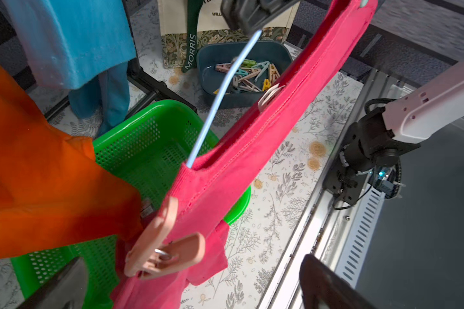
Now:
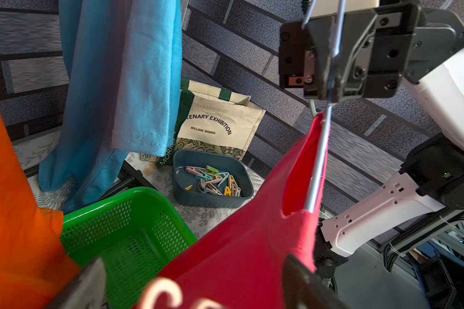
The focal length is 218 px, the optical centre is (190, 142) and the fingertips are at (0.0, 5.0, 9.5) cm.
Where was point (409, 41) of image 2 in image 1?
out of view
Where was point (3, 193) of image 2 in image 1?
[12, 139]
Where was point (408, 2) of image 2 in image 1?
out of view
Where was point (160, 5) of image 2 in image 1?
out of view
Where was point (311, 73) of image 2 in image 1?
out of view
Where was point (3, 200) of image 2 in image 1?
[13, 144]
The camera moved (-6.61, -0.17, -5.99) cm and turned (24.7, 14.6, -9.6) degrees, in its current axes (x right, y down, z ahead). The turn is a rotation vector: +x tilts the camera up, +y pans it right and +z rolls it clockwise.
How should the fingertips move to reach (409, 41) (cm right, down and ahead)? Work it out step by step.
In image 1: out of view, so can't triangulate
Depth by eye ≈ 16.9 cm
Right of the camera ≈ 17.1 cm
Down from the camera ≈ -7.3 cm
Offset = (right, down, depth) − fingertips = (17.1, -7.3, 16.9) − (0.0, 5.0, 9.5) = (17.1, -12.3, 7.4) cm
Between the fingers? no
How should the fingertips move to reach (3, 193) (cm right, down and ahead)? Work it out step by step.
In image 1: (12, 139)
Lens distortion: small
With the camera's turn undone = (12, 139) rotated by (-24.7, -14.6, 9.6) degrees = (-133, 204)
Shift in x = -133 − 3 = -136 px
Pixels from centre = -133 − 190 = -323 px
Depth = (focal length × move right − pixels from centre × move ahead) ÷ shift = (218 × (-6.61) − (-323) × (-5.99)) ÷ (-136) = (-1440.98 − 1934.77) ÷ (-136) = -3375.75 ÷ (-136) = 24.8 cm
Right of the camera ≈ -21.4 cm
Down from the camera ≈ 5.5 cm
Offset = (right, down, depth) − fingertips = (-21.4, 5.5, 24.8) − (0.0, 5.0, 9.5) = (-21.4, 0.5, 15.3) cm
Between the fingers? no
